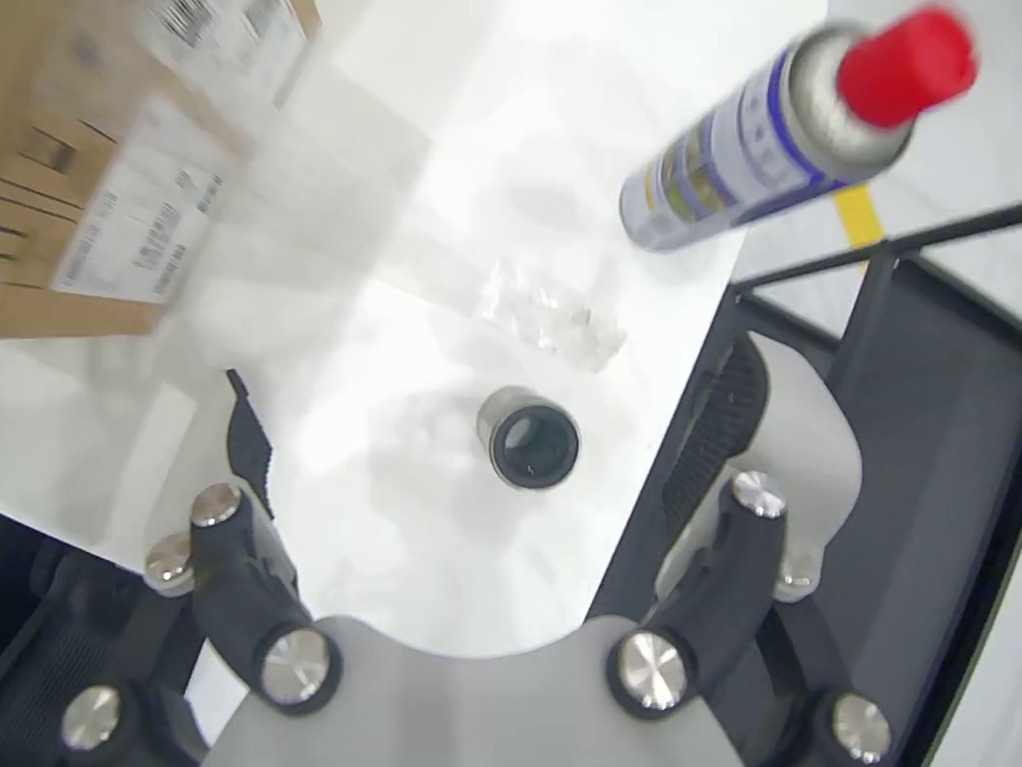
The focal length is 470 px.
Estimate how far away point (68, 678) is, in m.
0.536
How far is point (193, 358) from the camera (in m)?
0.303
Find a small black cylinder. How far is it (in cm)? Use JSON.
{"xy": [529, 438], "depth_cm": 27.4}
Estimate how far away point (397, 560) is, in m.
0.319
